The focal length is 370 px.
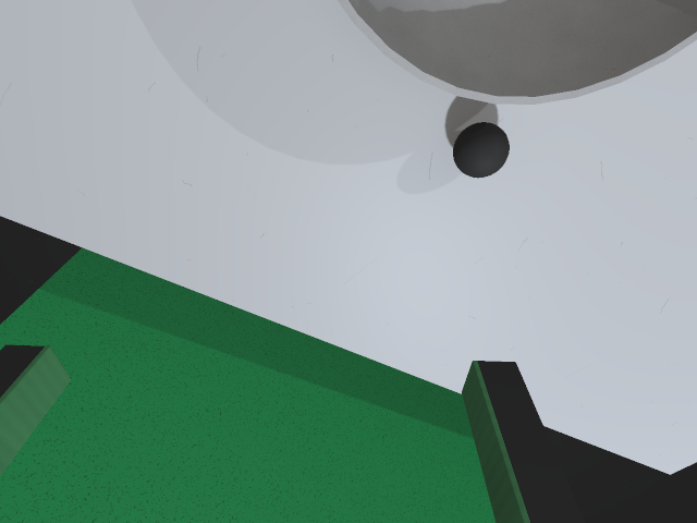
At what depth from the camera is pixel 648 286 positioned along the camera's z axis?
0.277 m

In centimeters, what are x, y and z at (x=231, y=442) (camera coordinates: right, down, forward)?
(-13.3, 20.6, 42.4)

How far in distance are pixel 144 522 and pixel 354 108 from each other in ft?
1.280

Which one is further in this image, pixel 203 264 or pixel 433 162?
pixel 203 264

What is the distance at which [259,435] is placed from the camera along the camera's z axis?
0.447 metres

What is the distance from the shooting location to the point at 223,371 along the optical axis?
486 mm

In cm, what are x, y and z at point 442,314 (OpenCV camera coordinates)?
(7.4, 4.1, 29.1)

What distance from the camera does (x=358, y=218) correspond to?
0.242 meters

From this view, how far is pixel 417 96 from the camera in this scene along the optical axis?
20.0cm

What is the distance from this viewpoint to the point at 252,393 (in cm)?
48.3

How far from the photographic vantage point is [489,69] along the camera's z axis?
0.527 feet

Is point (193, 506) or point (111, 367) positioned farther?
point (111, 367)

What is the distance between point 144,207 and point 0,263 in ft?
4.729

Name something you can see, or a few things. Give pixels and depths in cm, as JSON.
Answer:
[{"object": "ball", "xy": [480, 149], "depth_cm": 18.9}]

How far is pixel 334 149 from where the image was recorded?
216 millimetres

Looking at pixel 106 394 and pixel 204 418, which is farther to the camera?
pixel 204 418

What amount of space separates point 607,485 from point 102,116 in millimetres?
2933

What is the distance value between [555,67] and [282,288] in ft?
0.678
